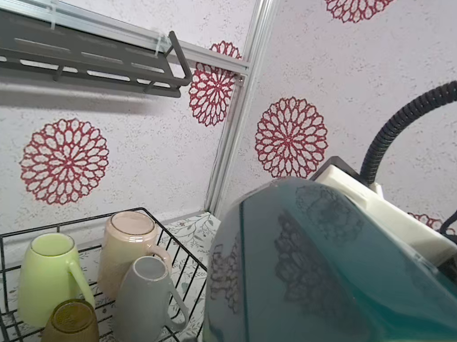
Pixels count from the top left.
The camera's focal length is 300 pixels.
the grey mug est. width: 9.8 centimeters
